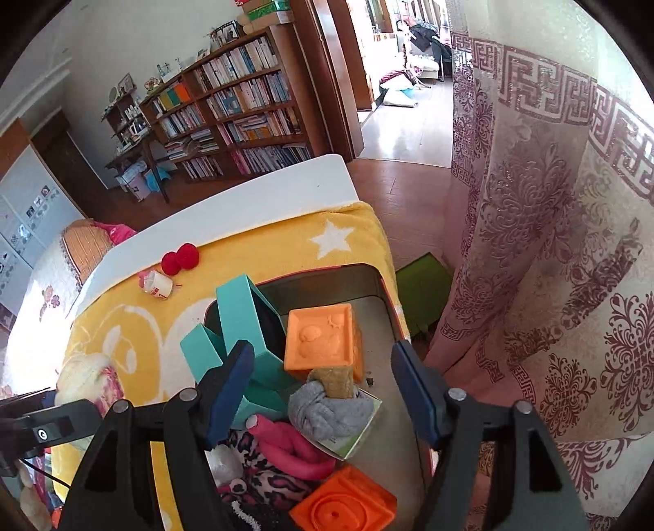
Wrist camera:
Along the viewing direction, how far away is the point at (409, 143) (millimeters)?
1695 millimeters
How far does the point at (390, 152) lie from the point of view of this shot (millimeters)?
1667 millimeters
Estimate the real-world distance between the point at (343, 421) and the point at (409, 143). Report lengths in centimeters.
205.7 centimeters
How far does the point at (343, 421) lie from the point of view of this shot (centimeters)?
13.9 centimeters
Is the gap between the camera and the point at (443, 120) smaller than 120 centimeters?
No
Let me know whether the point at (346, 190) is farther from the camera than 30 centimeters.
Yes
